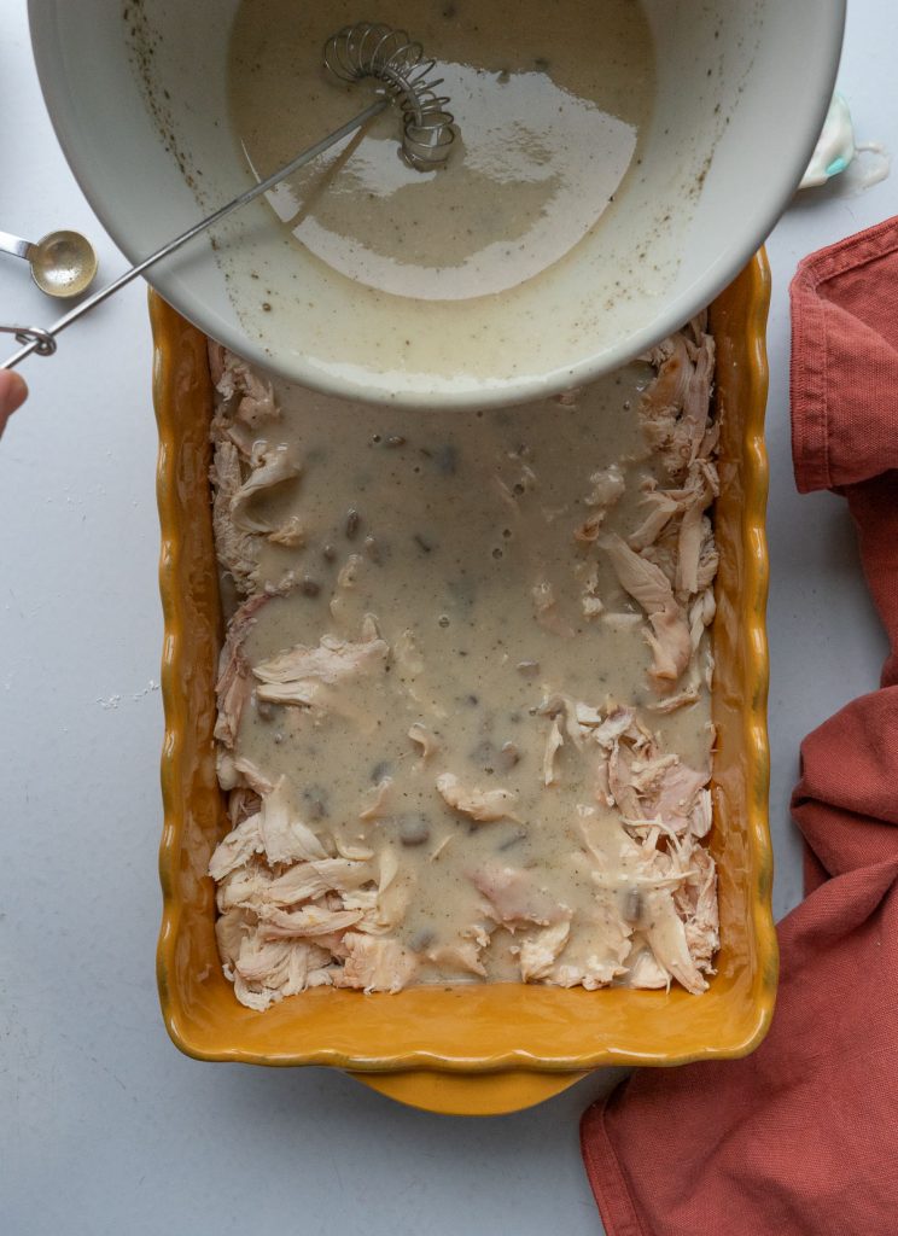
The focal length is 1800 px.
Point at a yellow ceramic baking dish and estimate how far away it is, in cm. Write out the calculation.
Pixel: (503, 1015)
Endpoints: (429, 1108), (762, 255)
Size in the image = √((762 − 429)² + (1108 − 255)²) = 916 px
Actual size ≈ 33.9 cm
Distance = focal length × actual size ÷ size in the image = 1800 × 33.9 ÷ 916 = 66.6 cm
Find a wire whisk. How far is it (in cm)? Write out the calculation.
Pixel: (400, 85)
Endpoints: (353, 27), (449, 155)
Size in the image = √((449 − 353)² + (155 − 27)²) = 160 px
Actual size ≈ 5.7 cm
Distance = focal length × actual size ÷ size in the image = 1800 × 5.7 ÷ 160 = 64.1 cm
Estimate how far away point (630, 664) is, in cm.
69.4
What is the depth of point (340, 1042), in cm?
65.8
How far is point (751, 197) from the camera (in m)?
0.591
